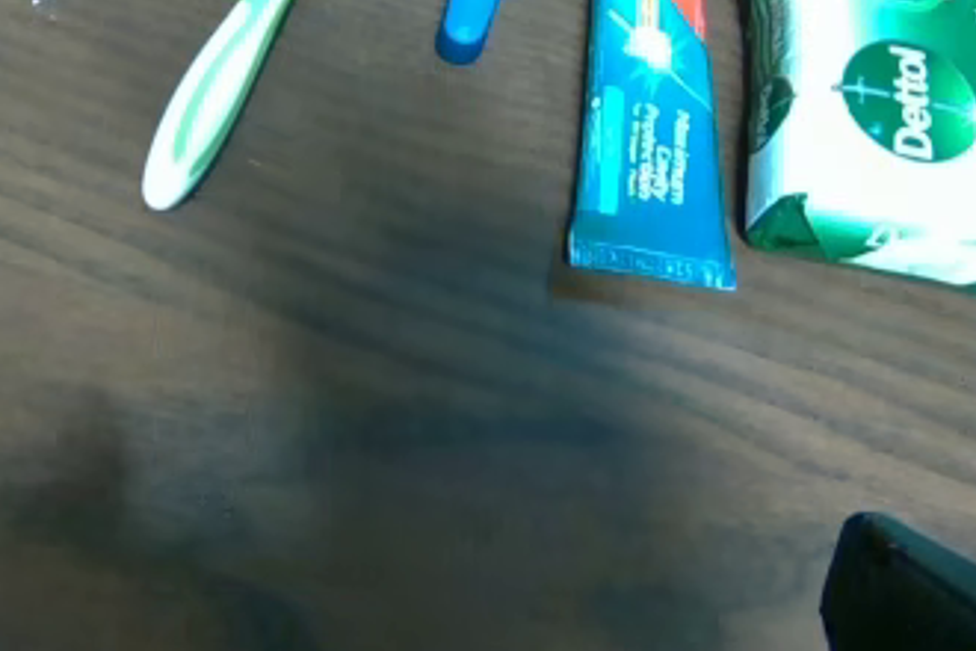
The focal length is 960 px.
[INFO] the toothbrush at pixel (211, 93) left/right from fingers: left 3 cm
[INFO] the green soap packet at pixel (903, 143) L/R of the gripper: right
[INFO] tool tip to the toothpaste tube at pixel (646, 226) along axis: 10 cm
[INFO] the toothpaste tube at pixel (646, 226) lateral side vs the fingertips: right
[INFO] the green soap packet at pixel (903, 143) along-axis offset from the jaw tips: 10 cm
